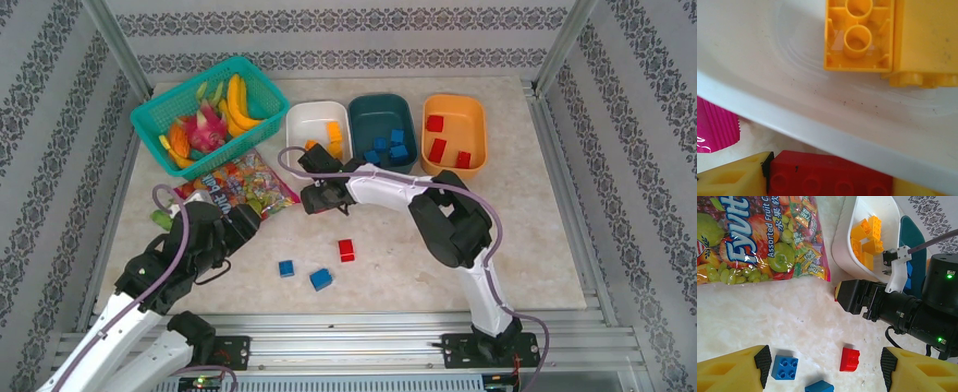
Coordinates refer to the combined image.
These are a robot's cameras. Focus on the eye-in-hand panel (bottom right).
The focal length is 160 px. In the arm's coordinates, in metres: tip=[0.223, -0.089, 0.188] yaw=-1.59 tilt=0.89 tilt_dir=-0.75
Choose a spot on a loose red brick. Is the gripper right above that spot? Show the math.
Loose red brick: pixel (850, 359)
Going straight down, the gripper lands at: (747, 333)
Error right in the picture ≈ 0.193 m
Error up in the picture ≈ -0.057 m
Picture right, in the arm's axes = (cos(yaw), sin(yaw)) = (cos(-1.59), sin(-1.59)) = (-0.019, -1.000)
Picture up, in the arm's axes = (-sin(yaw), cos(yaw)) = (1.000, -0.019)
Move = error right × picture right + error up × picture up = 0.193 × (-0.019, -1.000) + (-0.057) × (1.000, -0.019) = (-0.061, -0.192) m
Goal = tip + move = (0.223, -0.089) + (-0.061, -0.192) = (0.162, -0.281) m
Length of the move = √((-0.061)² + (-0.192)²) = 0.201 m
Lined up (within 0.02 m)? 0.201 ≥ 0.02, so no
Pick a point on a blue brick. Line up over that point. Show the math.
Blue brick: pixel (784, 367)
Going straight down, the gripper lands at: (747, 333)
Error right in the picture ≈ 0.050 m
Error up in the picture ≈ -0.050 m
Picture right, in the arm's axes = (cos(yaw), sin(yaw)) = (cos(-1.59), sin(-1.59)) = (-0.019, -1.000)
Picture up, in the arm's axes = (-sin(yaw), cos(yaw)) = (1.000, -0.019)
Move = error right × picture right + error up × picture up = 0.050 × (-0.019, -1.000) + (-0.050) × (1.000, -0.019) = (-0.051, -0.049) m
Goal = tip + move = (0.223, -0.089) + (-0.051, -0.049) = (0.172, -0.138) m
Length of the move = √((-0.051)² + (-0.049)²) = 0.071 m
Already lined up (within 0.02 m)? 0.071 ≥ 0.02, so no
